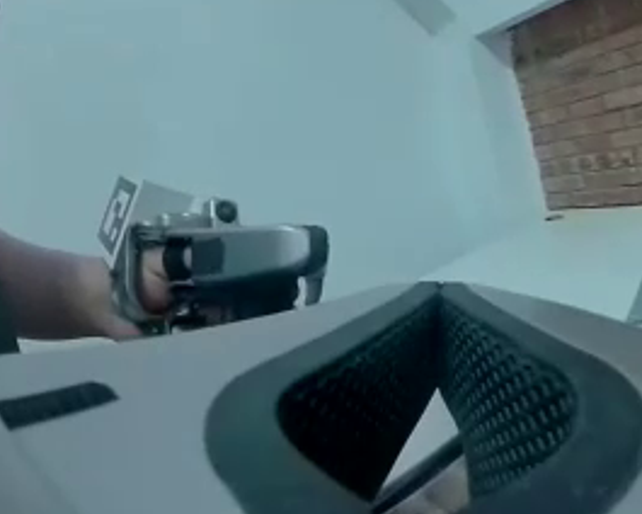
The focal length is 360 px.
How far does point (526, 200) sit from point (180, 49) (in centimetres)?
112.7

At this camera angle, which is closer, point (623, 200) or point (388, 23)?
point (623, 200)

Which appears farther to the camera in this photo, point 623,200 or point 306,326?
point 623,200

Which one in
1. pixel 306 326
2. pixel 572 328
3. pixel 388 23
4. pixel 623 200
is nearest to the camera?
pixel 572 328

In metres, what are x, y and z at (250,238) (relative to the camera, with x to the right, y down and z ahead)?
(-0.041, -0.010, 0.229)

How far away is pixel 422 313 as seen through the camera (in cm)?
10.7

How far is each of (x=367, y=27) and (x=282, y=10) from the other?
0.902 ft

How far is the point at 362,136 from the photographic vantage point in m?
1.03

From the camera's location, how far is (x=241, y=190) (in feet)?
3.09

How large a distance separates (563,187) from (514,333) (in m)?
1.22

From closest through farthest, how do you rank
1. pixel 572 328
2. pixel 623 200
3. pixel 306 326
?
pixel 572 328 < pixel 306 326 < pixel 623 200

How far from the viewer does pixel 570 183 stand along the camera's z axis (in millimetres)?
997

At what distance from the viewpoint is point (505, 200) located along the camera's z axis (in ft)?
3.46

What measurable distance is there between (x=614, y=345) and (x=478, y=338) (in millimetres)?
34

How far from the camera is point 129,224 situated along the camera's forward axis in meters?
0.27

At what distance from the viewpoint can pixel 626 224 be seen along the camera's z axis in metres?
0.74

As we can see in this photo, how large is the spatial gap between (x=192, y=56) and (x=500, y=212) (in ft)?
3.22

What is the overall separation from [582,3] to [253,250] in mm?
1154

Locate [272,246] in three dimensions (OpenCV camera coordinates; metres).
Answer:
(-0.028, -0.006, 0.225)

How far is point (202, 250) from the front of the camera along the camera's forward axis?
244 mm

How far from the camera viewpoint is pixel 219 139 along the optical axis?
908mm

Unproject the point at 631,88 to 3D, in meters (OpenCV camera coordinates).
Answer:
(0.840, -0.406, 0.689)

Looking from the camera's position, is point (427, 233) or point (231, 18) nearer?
point (231, 18)
